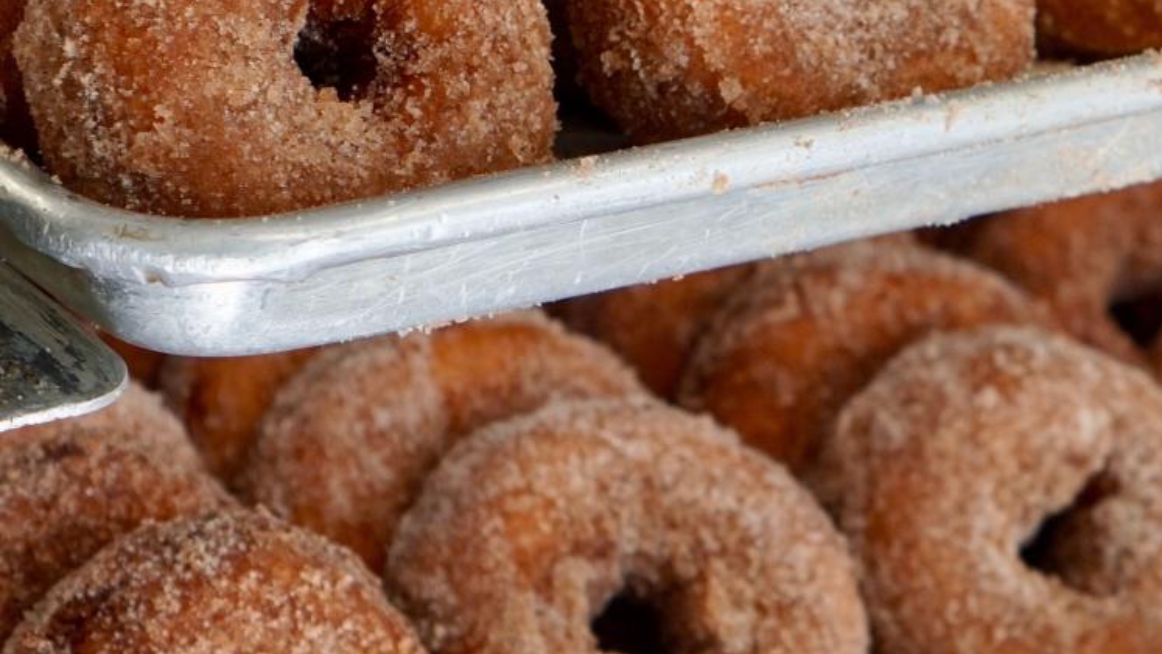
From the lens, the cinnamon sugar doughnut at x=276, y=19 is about 32.8 in away.
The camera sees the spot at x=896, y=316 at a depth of 42.6 in.
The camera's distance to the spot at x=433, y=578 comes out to 37.9 in.
